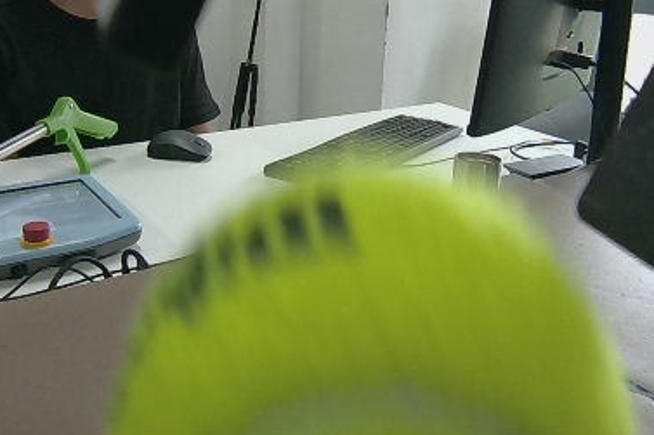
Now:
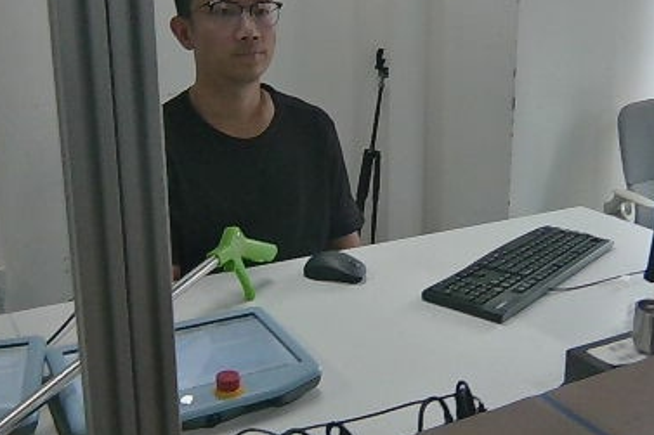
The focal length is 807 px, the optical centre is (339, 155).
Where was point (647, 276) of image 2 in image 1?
[470, 131]
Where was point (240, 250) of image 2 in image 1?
[72, 121]
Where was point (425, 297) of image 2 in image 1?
[267, 172]
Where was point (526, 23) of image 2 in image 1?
out of view
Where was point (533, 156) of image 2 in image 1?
[407, 66]
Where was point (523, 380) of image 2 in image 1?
hidden
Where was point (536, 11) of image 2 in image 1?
out of view
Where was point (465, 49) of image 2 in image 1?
out of view
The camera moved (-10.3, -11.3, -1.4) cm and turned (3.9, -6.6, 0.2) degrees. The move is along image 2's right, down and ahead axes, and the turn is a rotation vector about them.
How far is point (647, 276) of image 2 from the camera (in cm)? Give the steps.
Match in image 1: (470, 131)
Lens distortion: small
Corrected for the turn = (470, 131) rotated by (-3.9, 6.6, -0.2) degrees = (568, 185)
Shift in y = 185 - 276 = -91 px
Pixels from centre = 185 - 155 = 30 px
Depth = (focal length * move down - pixels from centre * move ahead) / shift = (807 * (-11.3) - 30 * (-1.4)) / (-91) = (-9119.1 - (-42)) / (-91) = -9077.1 / (-91) = 99.7 cm
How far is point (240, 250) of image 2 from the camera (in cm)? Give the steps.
Match in image 1: (72, 121)
Lens distortion: small
Corrected for the turn = (72, 121) rotated by (-3.9, 6.6, -0.2) degrees = (172, 177)
Shift in y = 177 - 250 = -73 px
Pixels from centre = 177 - 155 = 22 px
Depth = (focal length * move down - pixels from centre * move ahead) / shift = (807 * (-11.3) - 22 * (-1.4)) / (-73) = (-9119.1 - (-30.8)) / (-73) = -9088.3 / (-73) = 124.5 cm
